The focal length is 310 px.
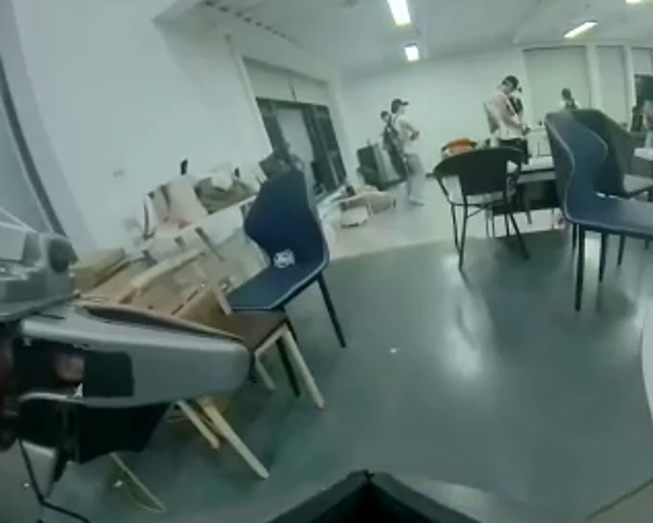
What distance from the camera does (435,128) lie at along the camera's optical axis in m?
5.249

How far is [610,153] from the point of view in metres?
1.100

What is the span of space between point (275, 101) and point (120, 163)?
3.049 m

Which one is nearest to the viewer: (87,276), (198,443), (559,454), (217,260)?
(559,454)

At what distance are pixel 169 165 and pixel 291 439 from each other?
2.161 meters

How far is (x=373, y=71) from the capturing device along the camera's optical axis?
5.168 meters

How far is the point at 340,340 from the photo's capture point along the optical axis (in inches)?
58.53

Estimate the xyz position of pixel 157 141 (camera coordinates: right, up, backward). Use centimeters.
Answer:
(-125.7, 91.9, -222.4)

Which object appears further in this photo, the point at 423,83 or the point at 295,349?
the point at 423,83

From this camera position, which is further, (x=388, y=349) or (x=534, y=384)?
(x=388, y=349)

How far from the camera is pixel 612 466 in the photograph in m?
0.506

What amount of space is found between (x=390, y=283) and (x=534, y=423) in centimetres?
132.7

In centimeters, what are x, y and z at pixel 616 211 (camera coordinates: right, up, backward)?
(116.8, 26.4, -97.2)

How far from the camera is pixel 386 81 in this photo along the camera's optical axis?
5187 millimetres

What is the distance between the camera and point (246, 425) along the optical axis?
119.8 cm

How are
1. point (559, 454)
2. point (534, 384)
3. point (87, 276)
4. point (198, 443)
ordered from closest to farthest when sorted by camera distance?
point (559, 454) < point (534, 384) < point (198, 443) < point (87, 276)

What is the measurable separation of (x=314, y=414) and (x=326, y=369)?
27.3cm

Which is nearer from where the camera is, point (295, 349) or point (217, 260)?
point (295, 349)

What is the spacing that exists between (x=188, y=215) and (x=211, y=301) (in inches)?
23.19

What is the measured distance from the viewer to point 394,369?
4.020 ft

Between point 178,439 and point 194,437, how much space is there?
0.106 m

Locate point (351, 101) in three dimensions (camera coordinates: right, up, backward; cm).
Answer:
(38.5, 289.3, -548.1)

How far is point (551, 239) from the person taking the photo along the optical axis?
1.851 metres
